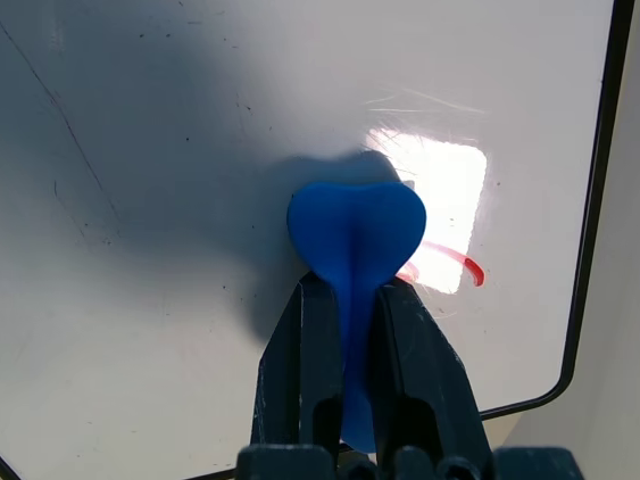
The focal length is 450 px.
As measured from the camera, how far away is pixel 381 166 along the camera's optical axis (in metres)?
0.128

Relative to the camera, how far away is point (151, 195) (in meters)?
0.119

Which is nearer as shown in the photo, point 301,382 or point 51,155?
point 301,382

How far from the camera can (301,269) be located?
0.457ft

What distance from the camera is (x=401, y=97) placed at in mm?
120

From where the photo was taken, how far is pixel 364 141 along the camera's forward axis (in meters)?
0.124

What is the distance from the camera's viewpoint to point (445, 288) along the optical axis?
0.493 feet

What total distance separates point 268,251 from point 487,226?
0.227ft

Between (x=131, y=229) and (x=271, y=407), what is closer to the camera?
(x=271, y=407)

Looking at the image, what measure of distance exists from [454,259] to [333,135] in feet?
0.190

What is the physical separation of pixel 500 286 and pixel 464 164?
1.92 inches

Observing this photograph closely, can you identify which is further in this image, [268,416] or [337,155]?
[337,155]

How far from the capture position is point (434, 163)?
0.130 metres

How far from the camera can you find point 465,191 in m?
0.135

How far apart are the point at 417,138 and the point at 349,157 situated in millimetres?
20

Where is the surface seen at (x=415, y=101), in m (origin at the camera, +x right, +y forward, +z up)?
(0.026, 0.121, 0.037)

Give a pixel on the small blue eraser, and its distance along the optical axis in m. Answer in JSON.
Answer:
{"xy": [355, 236], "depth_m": 0.109}

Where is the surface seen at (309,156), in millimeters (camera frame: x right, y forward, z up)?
(-3, 124, 23)
